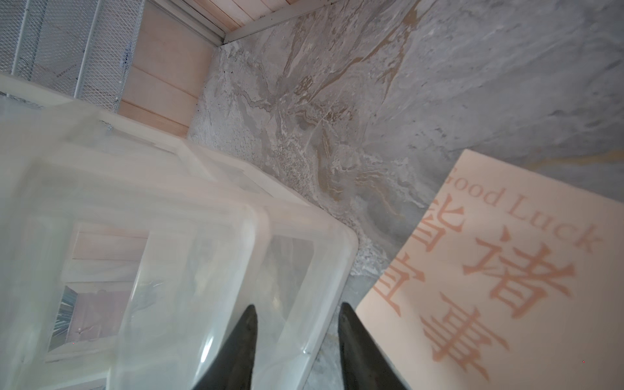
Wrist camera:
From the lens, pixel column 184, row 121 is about 52 centimetres away.
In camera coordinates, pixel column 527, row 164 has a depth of 8 centimetres.
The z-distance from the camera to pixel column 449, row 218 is 10 centimetres.
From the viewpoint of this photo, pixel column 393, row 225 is 12 centimetres away.
